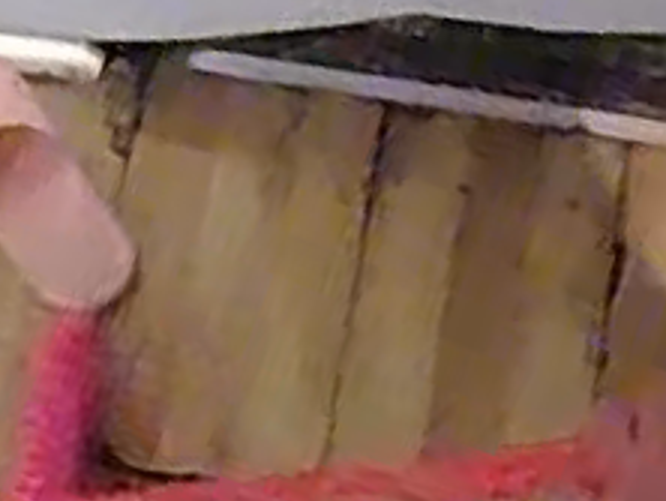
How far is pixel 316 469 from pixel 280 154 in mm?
255

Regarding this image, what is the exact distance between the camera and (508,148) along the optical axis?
1407mm

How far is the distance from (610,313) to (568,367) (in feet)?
0.182

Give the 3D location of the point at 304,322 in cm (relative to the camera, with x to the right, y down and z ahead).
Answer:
(-2.3, 5.8, 139.8)

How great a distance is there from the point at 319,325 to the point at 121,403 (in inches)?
6.66

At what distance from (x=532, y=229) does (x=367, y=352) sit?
0.167 metres

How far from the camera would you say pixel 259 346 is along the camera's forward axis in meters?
1.398

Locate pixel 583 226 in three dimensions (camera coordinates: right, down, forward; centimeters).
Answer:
(20.4, -2.0, 140.2)

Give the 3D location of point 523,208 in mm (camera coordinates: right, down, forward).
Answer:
(155, -34, 1402)

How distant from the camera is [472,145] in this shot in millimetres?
1405

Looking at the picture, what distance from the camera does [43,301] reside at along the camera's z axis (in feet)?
4.538

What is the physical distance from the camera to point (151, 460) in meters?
1.381

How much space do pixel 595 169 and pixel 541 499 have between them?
26.9cm

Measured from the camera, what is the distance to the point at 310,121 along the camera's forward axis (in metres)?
1.404

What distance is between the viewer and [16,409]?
137.8 centimetres

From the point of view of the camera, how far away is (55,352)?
1381 mm

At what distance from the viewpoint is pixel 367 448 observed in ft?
4.566

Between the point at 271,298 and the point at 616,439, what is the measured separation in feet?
0.981
